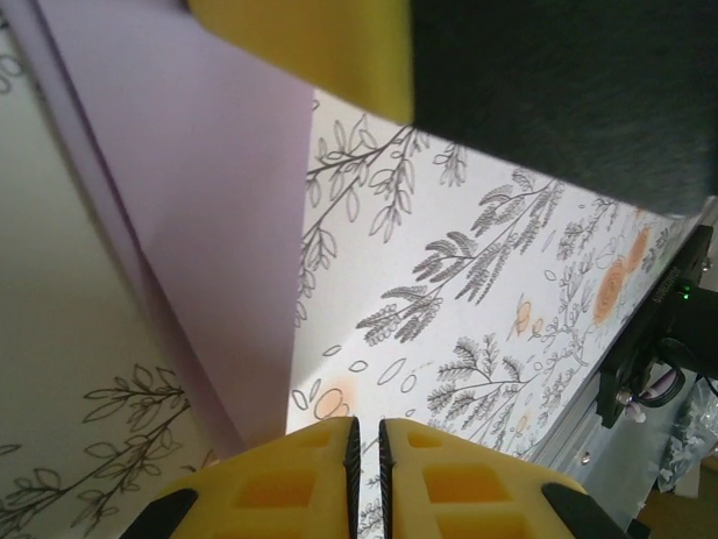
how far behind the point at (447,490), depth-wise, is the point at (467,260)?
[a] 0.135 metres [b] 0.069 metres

b

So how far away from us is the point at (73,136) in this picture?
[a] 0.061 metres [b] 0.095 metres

a

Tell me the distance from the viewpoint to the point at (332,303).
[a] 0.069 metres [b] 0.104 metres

b

